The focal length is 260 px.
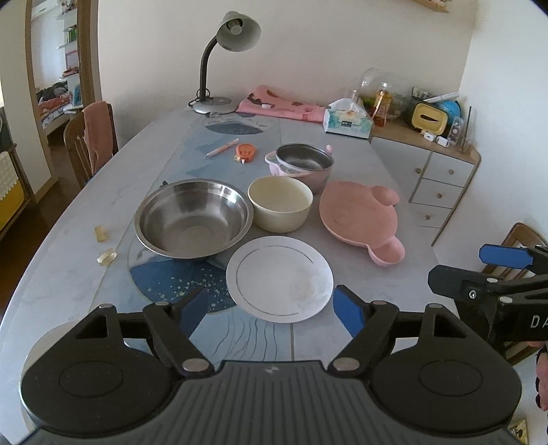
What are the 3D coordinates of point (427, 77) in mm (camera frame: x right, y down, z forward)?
(797, -765, 956)

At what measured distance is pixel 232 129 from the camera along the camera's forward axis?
79.7 centimetres

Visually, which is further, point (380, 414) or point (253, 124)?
point (253, 124)

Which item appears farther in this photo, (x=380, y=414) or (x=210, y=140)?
(x=210, y=140)

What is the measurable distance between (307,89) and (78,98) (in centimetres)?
284.6

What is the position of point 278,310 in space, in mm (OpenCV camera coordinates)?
(10, 114, 345)

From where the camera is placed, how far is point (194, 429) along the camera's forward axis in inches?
1.47

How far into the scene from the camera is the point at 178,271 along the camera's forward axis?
1.235ft

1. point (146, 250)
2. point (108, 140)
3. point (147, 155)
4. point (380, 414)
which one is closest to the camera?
point (380, 414)

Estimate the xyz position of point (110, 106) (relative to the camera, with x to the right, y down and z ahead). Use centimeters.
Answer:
(-83.3, -62.8, 102.6)

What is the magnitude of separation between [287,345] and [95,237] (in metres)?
0.389

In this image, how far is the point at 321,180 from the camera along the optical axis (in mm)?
520

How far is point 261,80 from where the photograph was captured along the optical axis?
1.049m

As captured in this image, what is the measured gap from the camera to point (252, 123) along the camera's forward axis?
0.861m

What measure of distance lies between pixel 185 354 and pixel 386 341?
64 mm

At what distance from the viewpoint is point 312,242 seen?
45.3 centimetres

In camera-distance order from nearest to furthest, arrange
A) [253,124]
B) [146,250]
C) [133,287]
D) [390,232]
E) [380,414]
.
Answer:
[380,414], [133,287], [146,250], [390,232], [253,124]

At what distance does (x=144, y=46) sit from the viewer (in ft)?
2.910

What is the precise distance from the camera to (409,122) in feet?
3.321

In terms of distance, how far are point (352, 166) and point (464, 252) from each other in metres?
0.853

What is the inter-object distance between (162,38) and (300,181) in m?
1.052

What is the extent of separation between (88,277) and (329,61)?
1197mm
